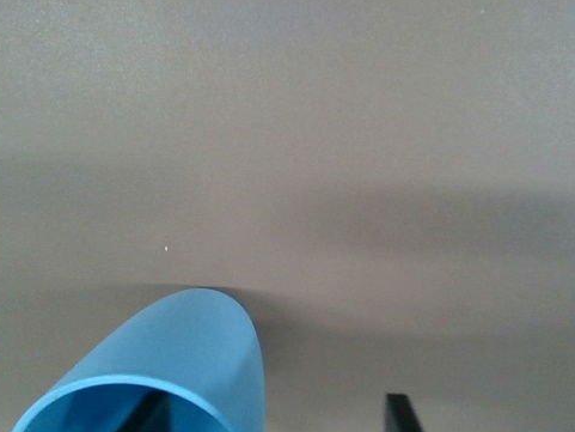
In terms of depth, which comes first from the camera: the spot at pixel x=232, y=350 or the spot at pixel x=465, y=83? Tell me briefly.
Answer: The spot at pixel x=232, y=350 is closer to the camera.
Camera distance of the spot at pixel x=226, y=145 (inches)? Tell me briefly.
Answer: It's about 8.7 inches away.
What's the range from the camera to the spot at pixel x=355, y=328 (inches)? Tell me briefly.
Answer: Somewhere near 9.4 inches.
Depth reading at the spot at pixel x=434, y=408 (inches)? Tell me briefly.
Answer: The spot at pixel x=434, y=408 sits about 9.6 inches away.
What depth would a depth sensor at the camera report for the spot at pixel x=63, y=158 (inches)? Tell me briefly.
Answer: Looks like 9.0 inches.
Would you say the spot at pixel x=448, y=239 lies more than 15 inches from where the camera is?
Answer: no
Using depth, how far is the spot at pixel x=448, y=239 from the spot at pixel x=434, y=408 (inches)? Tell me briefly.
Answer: Around 3.8 inches.
